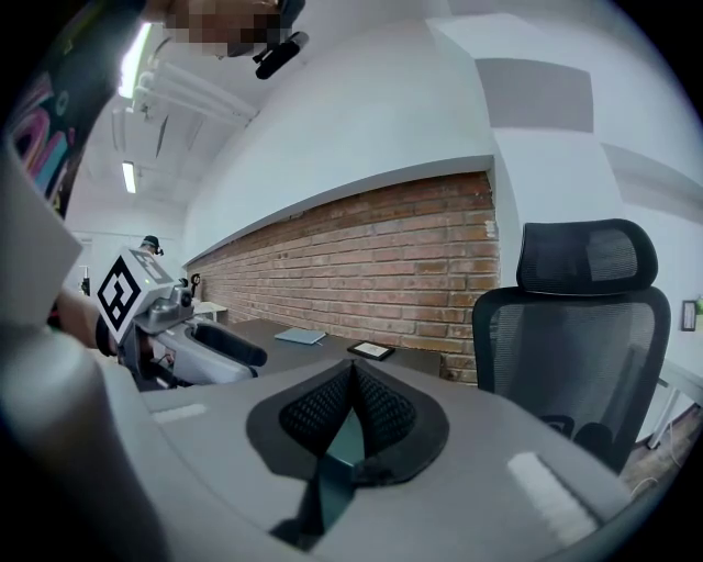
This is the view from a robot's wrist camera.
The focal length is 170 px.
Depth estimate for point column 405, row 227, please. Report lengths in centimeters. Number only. 62.4
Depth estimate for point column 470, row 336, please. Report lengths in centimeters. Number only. 50.3
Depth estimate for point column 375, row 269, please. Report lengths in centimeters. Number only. 69.3
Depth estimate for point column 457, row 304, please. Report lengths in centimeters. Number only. 53.1
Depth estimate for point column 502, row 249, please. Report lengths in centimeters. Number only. 42.9
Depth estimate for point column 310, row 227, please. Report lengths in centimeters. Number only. 88.4
